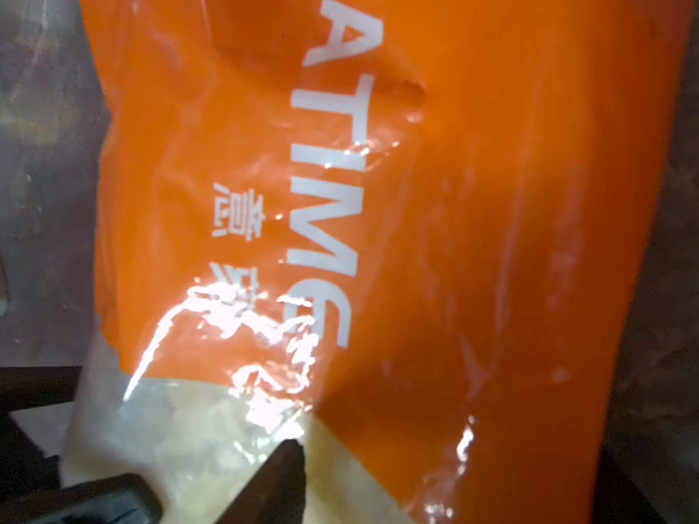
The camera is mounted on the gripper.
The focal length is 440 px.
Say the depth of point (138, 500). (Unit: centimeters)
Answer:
about 13.4 centimeters
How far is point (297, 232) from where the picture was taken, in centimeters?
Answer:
about 9.6 centimeters
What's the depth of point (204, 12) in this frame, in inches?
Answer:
about 4.0 inches
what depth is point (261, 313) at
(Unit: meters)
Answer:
about 0.103 meters
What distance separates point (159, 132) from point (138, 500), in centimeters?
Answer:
about 8.9 centimeters
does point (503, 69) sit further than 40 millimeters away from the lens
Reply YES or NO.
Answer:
YES
